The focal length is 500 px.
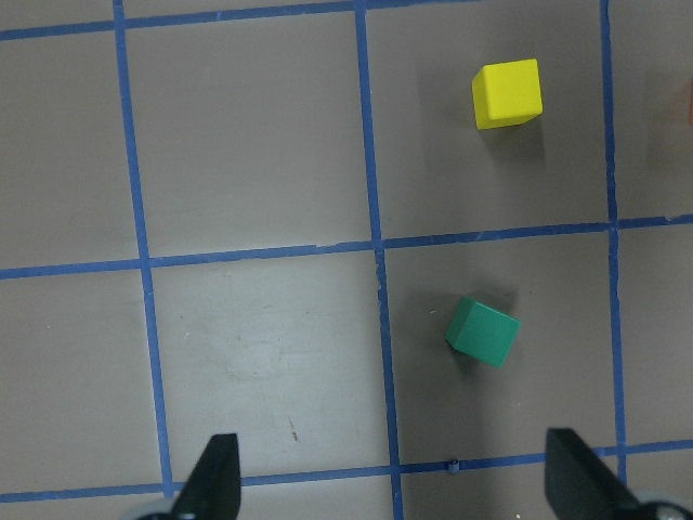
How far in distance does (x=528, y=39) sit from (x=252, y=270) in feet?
1.18

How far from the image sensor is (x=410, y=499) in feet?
1.74

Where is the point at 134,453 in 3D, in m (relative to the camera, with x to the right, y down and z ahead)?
(-0.224, 0.200, 0.525)

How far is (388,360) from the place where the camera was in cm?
52.0

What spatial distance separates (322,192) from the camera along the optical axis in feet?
1.67

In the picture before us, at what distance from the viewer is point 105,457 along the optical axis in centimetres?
52.5

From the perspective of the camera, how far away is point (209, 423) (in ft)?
1.72

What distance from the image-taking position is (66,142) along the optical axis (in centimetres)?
50.2

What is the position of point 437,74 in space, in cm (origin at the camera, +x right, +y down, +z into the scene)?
(8.8, -18.7, 50.1)

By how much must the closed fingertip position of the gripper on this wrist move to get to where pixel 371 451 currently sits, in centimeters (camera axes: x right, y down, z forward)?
(1.1, 14.1, 36.6)

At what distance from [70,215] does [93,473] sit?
0.27m

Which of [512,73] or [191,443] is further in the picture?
[191,443]

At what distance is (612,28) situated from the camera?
0.50 metres

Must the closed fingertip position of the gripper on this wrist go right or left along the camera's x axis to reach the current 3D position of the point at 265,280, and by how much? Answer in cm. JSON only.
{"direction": "left", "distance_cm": 9.8}

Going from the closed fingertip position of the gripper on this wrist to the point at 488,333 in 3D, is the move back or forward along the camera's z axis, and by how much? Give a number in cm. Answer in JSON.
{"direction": "forward", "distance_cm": 30.8}

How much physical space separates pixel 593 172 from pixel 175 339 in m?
0.46

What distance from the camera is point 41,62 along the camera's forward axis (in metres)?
0.50

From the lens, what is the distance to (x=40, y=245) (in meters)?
0.51

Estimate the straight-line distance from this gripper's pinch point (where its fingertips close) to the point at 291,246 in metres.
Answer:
0.37

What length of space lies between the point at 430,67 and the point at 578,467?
0.45 m

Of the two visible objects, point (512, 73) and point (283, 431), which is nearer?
point (512, 73)

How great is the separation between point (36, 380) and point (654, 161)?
0.67 metres

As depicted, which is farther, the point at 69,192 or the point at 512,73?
the point at 69,192

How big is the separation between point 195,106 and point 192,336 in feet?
0.76

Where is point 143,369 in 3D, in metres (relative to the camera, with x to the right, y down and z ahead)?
(-0.213, 0.111, 0.519)
